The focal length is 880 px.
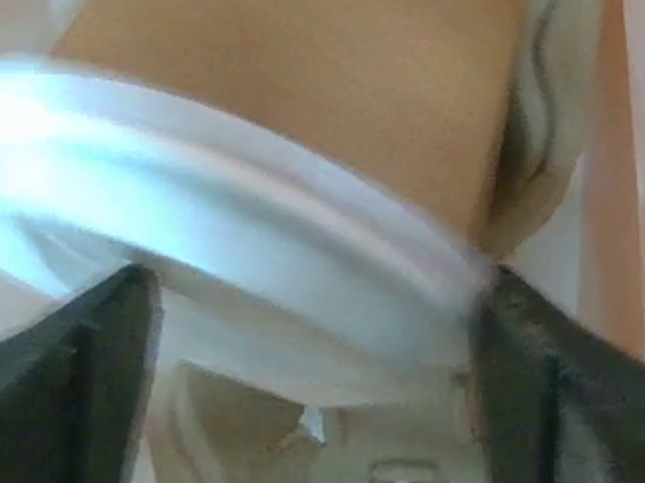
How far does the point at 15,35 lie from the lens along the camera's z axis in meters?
0.234

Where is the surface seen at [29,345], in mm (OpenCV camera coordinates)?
(-35, 12, 106)

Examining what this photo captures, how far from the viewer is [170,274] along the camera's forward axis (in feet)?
0.448

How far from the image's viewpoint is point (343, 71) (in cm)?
14.2

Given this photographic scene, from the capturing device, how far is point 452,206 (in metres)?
0.143

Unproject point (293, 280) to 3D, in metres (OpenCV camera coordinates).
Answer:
(-0.004, 0.005, 0.125)

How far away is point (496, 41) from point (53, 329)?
97 mm

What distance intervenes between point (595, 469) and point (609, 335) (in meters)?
0.169

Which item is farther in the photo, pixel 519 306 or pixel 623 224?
pixel 623 224

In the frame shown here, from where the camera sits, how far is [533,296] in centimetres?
12.6

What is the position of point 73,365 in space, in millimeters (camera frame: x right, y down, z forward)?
(-29, 15, 106)

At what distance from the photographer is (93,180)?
0.122 metres

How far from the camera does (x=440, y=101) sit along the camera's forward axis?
0.149m

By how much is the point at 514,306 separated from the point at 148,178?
53mm

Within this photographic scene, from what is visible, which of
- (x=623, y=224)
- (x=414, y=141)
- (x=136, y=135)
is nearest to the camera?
(x=136, y=135)

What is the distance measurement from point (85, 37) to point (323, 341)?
2.50 inches

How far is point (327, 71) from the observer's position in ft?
0.462

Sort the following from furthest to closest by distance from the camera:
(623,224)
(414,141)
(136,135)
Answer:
(623,224) → (414,141) → (136,135)

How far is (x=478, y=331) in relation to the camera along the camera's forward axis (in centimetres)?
13.6

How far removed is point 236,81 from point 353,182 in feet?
0.088

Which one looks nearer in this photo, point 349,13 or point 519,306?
point 519,306

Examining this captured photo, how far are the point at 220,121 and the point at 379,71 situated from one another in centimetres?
3.6

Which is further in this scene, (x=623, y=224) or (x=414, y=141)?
(x=623, y=224)
